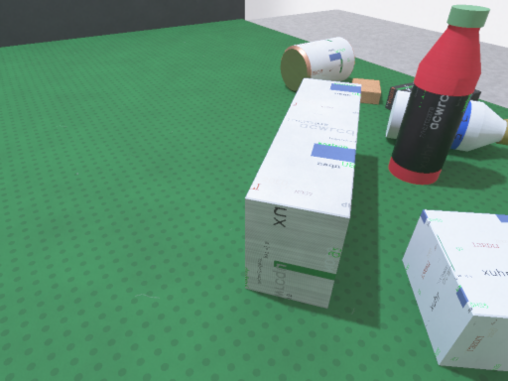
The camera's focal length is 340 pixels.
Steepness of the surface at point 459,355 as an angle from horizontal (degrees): 90
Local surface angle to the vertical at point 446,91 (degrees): 0
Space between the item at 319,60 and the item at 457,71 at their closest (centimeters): 20.2
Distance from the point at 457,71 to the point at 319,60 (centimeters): 27.0
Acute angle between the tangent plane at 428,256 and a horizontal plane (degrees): 90
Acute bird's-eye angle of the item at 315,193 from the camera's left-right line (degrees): 74
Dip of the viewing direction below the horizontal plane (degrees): 37
